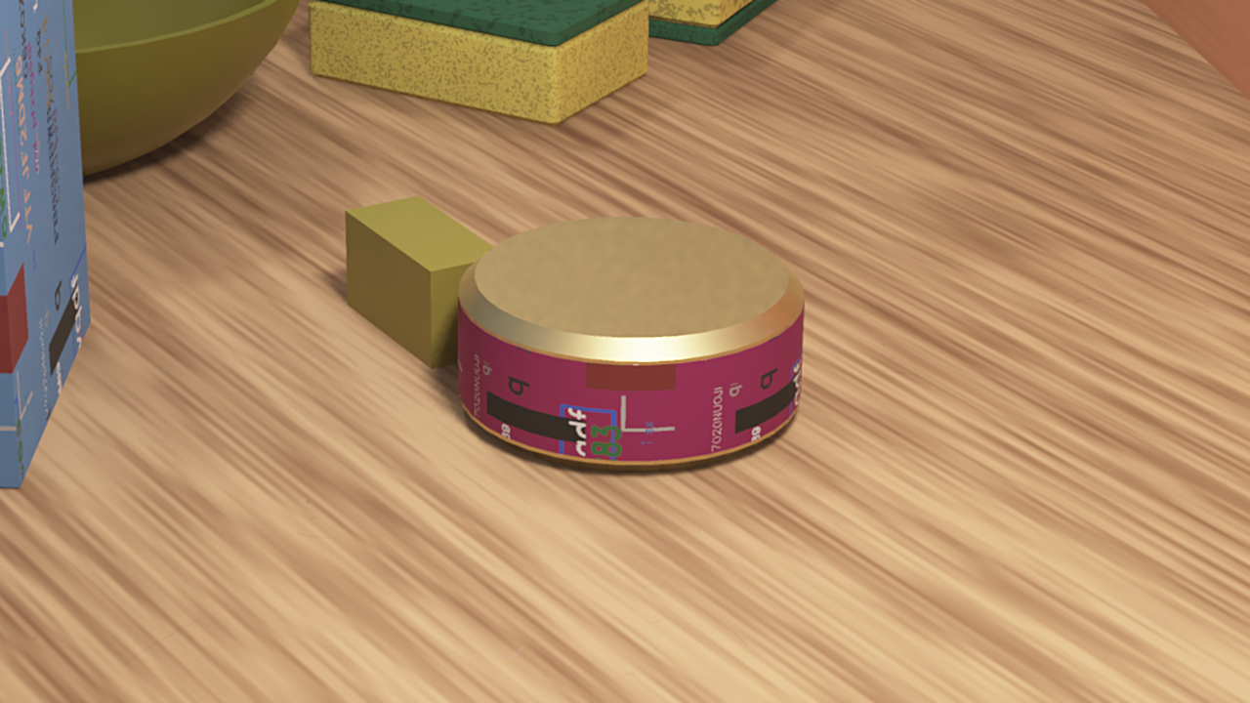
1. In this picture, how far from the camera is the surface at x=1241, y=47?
1007 mm.
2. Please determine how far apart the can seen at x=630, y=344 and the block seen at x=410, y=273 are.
89 mm.
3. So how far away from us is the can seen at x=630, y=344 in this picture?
739 mm.
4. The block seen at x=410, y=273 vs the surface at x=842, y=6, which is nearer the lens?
The block seen at x=410, y=273.
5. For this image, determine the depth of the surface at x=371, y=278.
826 mm.
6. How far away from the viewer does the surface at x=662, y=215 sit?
906 mm.
